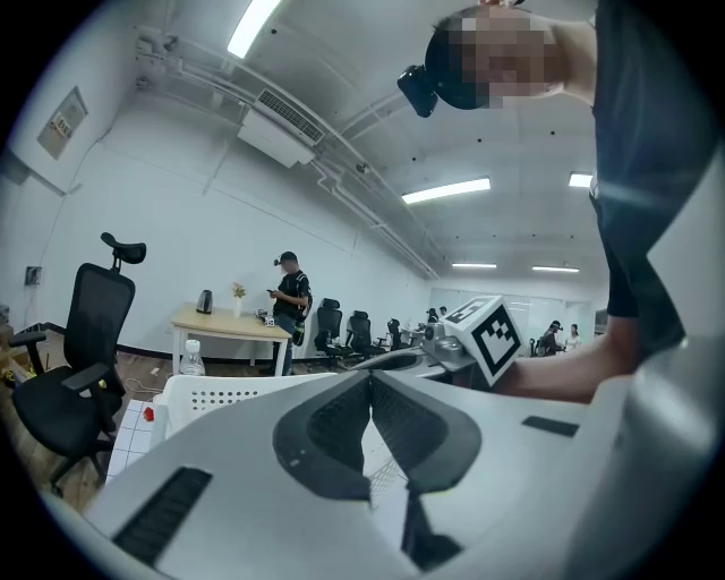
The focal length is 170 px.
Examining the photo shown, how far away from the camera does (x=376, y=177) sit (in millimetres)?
2818

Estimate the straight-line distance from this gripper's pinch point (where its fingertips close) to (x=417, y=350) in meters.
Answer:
0.127

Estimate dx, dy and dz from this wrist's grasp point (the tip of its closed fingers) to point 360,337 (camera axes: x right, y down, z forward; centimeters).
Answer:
(-7.7, 84.9, 307.1)

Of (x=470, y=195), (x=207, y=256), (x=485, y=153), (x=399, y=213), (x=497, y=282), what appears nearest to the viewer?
(x=207, y=256)

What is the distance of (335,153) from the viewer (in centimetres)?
216.0

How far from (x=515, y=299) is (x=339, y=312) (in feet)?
16.804

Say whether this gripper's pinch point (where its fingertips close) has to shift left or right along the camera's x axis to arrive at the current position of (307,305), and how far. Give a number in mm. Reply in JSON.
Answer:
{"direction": "left", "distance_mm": 693}

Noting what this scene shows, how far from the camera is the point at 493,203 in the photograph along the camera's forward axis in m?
2.829

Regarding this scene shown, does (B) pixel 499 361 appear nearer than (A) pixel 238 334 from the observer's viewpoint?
Yes

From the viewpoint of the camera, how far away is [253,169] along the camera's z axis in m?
1.845

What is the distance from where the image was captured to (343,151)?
227.4cm

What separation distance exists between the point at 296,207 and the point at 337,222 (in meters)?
0.847

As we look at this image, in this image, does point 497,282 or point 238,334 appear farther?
point 497,282

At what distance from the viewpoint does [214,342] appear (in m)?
1.695

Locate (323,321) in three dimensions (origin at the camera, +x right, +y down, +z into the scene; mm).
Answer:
(-690, 533, 2812)

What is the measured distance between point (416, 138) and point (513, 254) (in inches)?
189.79

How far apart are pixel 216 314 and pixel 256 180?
1.846 metres

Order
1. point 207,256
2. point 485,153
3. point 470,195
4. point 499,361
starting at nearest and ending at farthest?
point 499,361, point 207,256, point 485,153, point 470,195

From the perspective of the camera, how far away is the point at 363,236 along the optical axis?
363.6 cm

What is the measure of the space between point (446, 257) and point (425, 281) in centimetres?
166.4

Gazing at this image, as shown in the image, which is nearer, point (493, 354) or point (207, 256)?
point (493, 354)

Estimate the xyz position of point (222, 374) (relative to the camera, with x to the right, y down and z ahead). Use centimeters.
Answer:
(-166.6, 99.9, 155.0)

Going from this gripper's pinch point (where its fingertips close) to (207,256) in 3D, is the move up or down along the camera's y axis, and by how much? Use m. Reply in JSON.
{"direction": "up", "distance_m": 0.448}

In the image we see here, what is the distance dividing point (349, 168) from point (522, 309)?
18.775 ft

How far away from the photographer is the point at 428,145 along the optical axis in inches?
81.51

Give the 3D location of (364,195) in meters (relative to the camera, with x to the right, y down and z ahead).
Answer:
(-0.005, -1.937, 3.255)

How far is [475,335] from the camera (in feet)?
0.465
